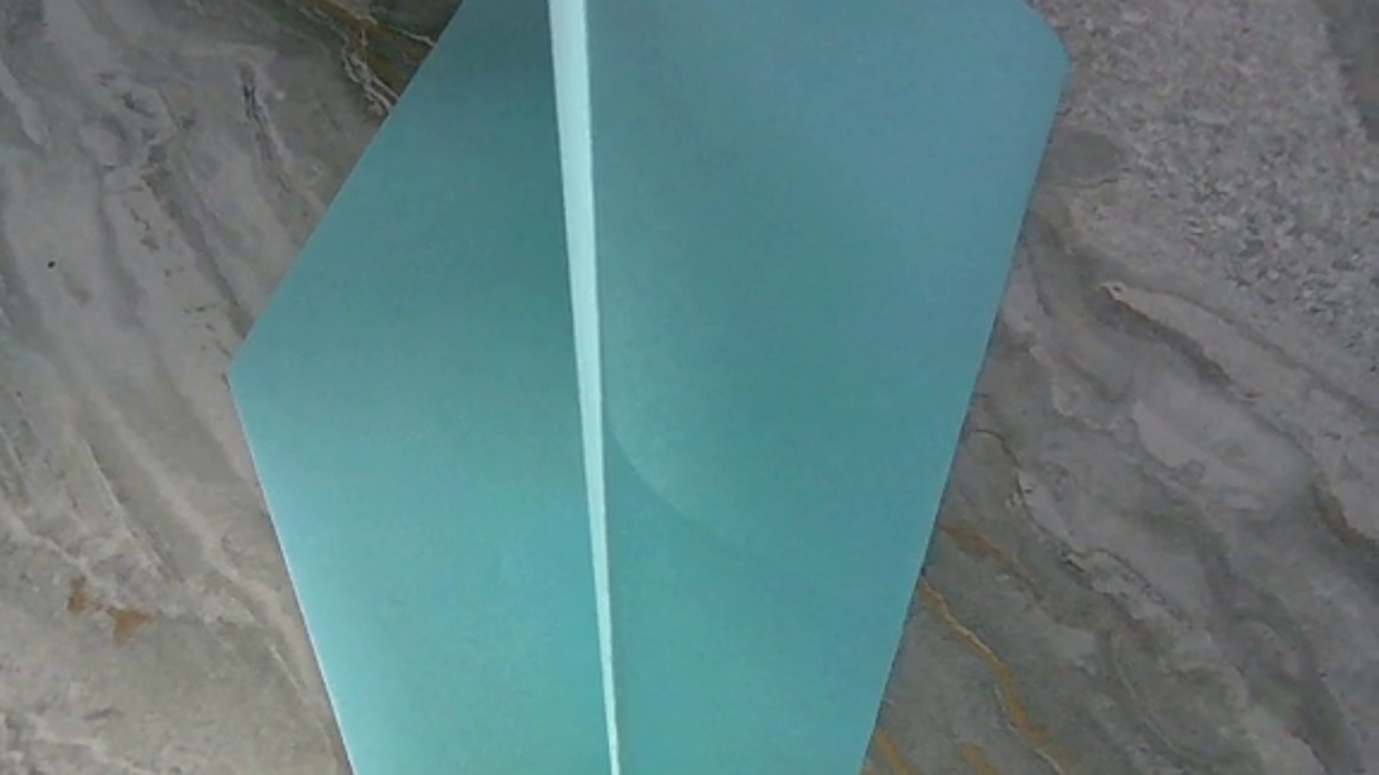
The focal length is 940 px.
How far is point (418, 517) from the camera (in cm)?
12.4
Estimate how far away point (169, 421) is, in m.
0.130
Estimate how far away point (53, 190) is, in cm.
14.3
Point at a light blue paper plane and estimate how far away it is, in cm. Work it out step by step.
Position in the image: (795, 111)
Endpoints: (279, 293), (941, 490)
Span in pixels = √((941 - 279)² + (490 - 293)²) = 691 px
Actual span ≈ 9.8 cm
Depth = focal length · actual span / span in pixels = 940 · 9.8 / 691 = 13.3 cm
